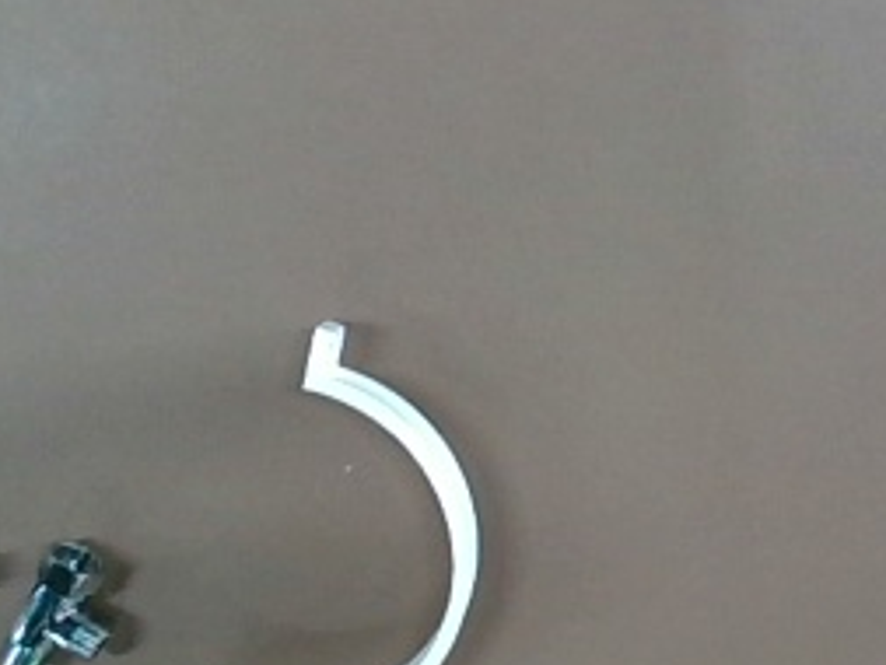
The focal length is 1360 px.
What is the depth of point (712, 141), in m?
0.55
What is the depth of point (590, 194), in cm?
54.9
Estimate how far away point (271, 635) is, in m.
0.58
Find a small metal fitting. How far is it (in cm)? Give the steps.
Pixel: (54, 624)
Edge pixels: (29, 601), (105, 637)
Size in pixels = sqrt((105 - 29)^2 + (637 - 601)^2) = 84 px
Physical size: about 3.4 cm
Distance = focal length * physical size / size in pixels = 1360 * 3.4 / 84 = 55.0 cm
